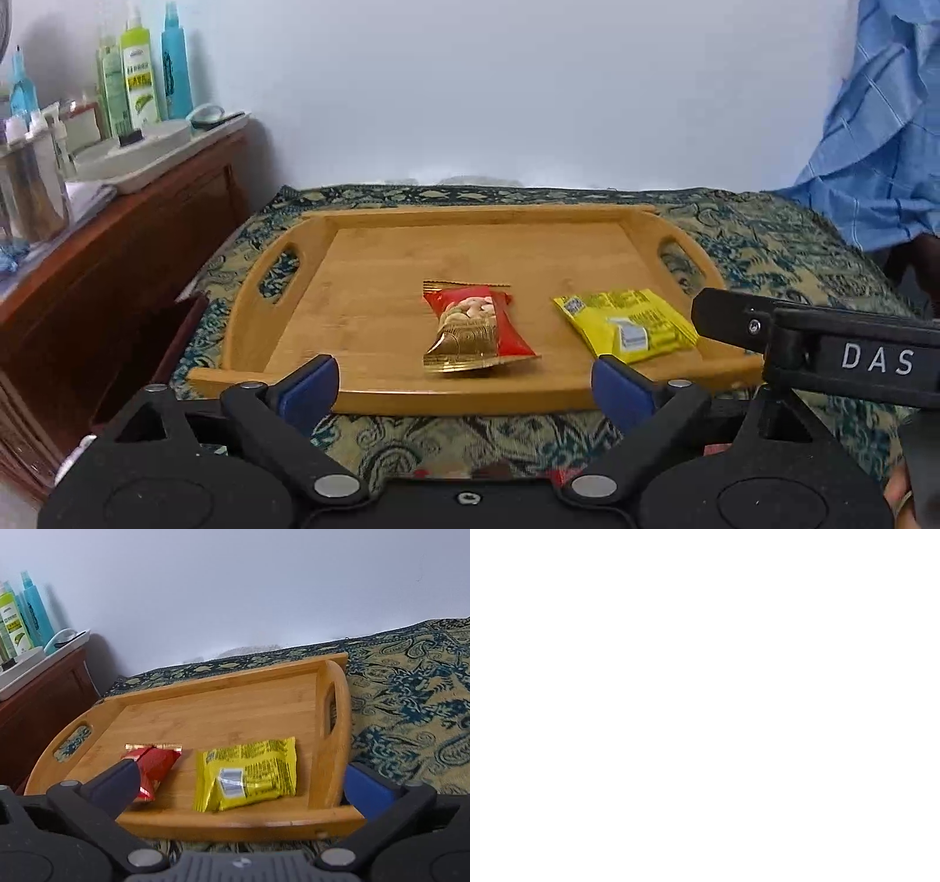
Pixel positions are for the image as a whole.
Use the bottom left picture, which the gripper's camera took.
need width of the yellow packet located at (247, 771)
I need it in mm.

84 millimetres

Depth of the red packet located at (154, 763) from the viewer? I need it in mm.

290 millimetres

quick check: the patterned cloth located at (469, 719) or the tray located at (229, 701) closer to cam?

the patterned cloth

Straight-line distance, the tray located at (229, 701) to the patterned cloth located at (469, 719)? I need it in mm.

278 millimetres

